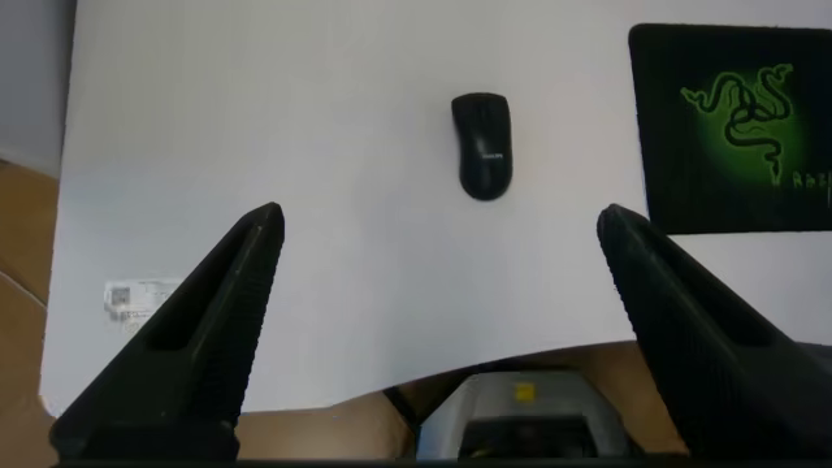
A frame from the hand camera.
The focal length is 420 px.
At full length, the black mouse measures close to 4.2 in.
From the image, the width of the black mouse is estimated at 1.9 in.
